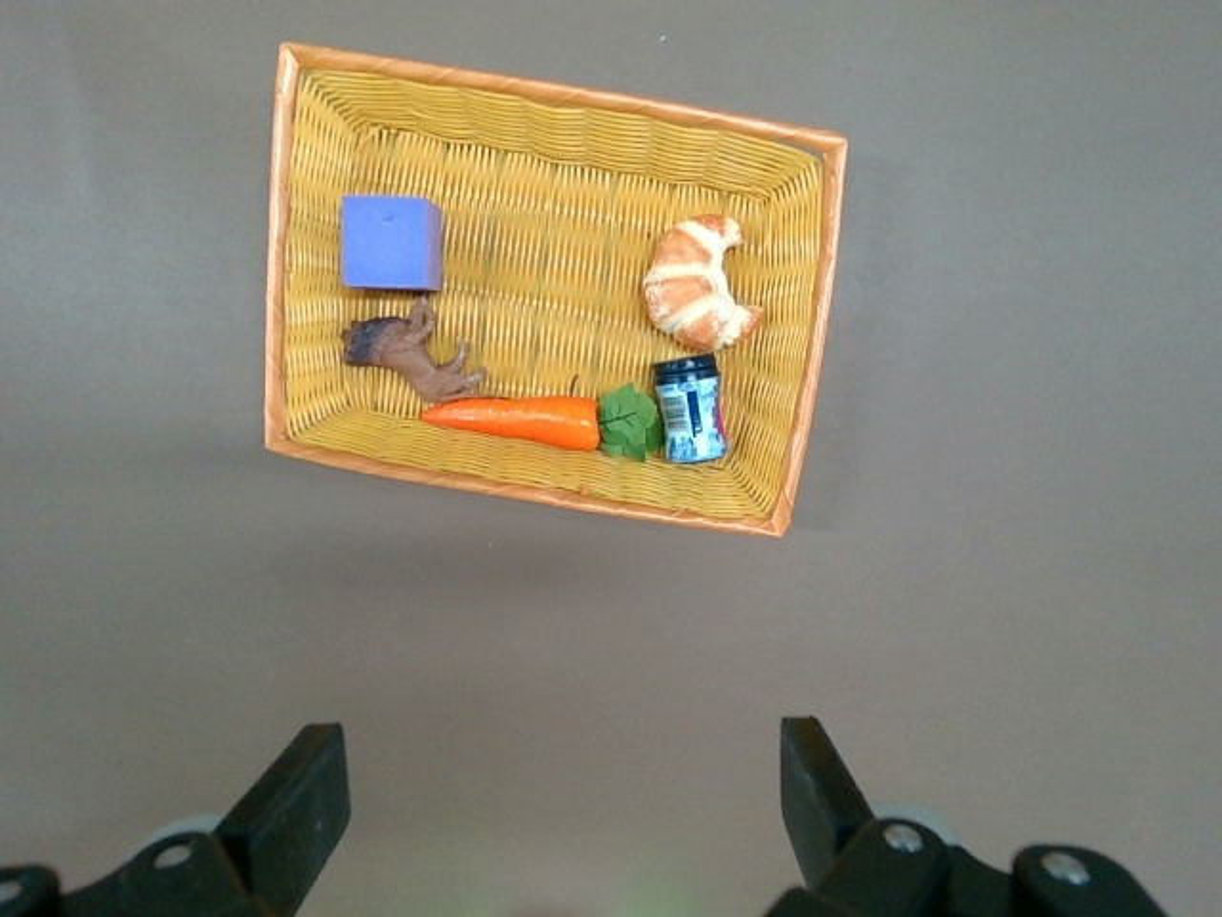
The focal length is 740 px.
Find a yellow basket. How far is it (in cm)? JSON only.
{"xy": [558, 182], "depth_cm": 56.9}
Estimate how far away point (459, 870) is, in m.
0.662
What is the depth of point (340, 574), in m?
0.620
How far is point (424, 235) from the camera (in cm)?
52.0
